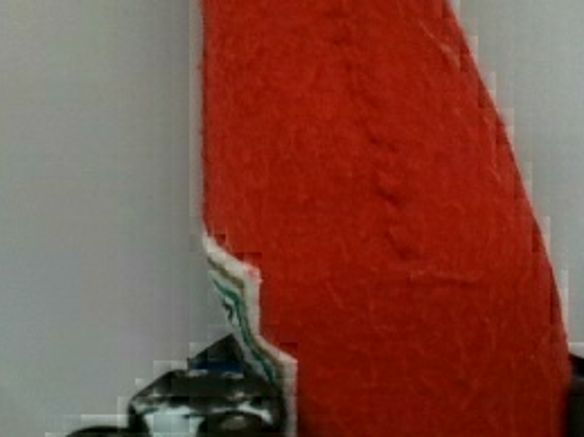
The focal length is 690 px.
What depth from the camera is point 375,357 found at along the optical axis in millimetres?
119

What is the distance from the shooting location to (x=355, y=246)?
12.0 centimetres

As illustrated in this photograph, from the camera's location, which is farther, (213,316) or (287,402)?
(213,316)

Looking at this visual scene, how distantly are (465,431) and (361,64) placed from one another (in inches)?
2.60

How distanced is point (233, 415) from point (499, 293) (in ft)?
0.17

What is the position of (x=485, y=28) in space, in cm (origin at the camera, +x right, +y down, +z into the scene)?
(4.8, -4.8, 18.0)

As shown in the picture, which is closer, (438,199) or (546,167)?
(438,199)

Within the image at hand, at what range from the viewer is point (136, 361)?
179mm

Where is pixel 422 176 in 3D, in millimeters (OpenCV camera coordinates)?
(23, -7, 123)

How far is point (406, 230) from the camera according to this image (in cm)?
12.0

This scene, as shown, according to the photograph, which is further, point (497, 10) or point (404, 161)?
point (497, 10)

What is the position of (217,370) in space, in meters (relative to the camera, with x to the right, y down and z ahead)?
(-0.014, 0.028, 0.129)

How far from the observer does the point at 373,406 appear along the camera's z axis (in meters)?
0.12

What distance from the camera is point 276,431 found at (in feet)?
0.36

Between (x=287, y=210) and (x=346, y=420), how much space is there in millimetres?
38

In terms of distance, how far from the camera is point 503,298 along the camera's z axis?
0.405ft

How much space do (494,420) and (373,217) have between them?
4.1 cm

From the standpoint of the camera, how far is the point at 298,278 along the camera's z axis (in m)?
0.12

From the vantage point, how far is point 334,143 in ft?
0.40
